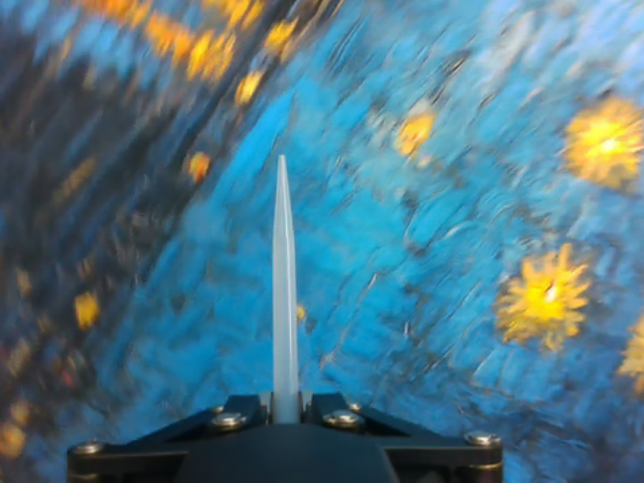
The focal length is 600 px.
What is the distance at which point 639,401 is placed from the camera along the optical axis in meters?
0.358

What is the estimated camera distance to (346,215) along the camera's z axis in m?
0.353

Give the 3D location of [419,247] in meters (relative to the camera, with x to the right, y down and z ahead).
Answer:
(0.056, 0.003, 0.354)

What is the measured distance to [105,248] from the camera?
34.8 cm

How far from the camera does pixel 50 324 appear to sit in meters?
0.348

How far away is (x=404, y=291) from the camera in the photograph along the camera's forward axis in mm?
354

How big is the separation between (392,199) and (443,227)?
0.034 meters

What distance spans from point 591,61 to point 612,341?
162mm

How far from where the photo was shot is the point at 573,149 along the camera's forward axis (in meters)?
0.356

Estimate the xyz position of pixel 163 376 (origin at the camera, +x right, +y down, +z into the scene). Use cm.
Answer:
(-9.2, 7.8, 35.0)

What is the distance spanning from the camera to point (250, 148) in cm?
35.1

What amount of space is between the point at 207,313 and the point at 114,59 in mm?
157

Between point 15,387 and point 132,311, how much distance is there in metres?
0.080

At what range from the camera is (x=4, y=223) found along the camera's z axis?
13.64 inches

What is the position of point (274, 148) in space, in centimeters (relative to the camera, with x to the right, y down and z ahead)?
(-2.8, -5.4, 35.1)

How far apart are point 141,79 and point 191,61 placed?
0.101ft

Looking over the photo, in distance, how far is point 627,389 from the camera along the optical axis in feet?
1.175

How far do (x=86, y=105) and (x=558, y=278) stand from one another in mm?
291
